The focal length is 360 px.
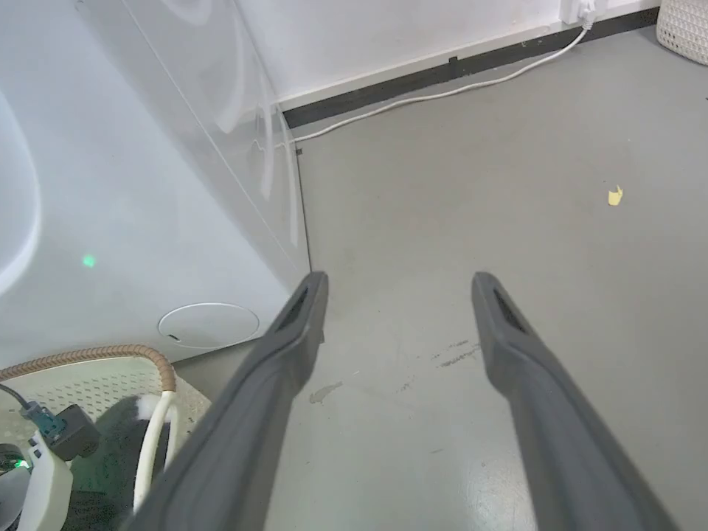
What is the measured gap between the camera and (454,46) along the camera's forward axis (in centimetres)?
74.2

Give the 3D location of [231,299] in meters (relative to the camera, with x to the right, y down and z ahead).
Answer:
(-0.139, 0.038, 0.426)

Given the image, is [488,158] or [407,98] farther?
[407,98]

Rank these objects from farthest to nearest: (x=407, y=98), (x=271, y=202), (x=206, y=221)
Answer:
(x=407, y=98) > (x=271, y=202) > (x=206, y=221)

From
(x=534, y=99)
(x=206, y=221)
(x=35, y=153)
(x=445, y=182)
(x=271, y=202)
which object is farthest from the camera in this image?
(x=534, y=99)

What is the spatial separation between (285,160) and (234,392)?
0.621 meters

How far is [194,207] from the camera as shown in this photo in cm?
31.4

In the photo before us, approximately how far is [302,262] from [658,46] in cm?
90.6

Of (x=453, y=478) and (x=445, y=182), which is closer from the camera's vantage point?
(x=453, y=478)

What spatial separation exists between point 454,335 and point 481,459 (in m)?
0.151

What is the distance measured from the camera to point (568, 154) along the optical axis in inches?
23.62

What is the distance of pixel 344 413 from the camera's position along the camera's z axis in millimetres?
455

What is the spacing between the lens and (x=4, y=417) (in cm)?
44.8

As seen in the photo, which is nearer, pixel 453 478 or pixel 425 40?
pixel 453 478

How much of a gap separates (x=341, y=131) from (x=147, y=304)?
548mm

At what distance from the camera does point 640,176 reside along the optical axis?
0.538m

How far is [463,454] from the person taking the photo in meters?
0.392

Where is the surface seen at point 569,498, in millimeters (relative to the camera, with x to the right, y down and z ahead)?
(34, 37, 53)

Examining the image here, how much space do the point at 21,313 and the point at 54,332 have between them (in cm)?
4.5

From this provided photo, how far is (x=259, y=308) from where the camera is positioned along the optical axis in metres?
0.452

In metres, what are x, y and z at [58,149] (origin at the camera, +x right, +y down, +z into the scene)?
(-0.200, -0.079, 0.257)

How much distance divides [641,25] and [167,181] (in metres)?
1.069

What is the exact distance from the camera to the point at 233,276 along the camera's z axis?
1.293 feet
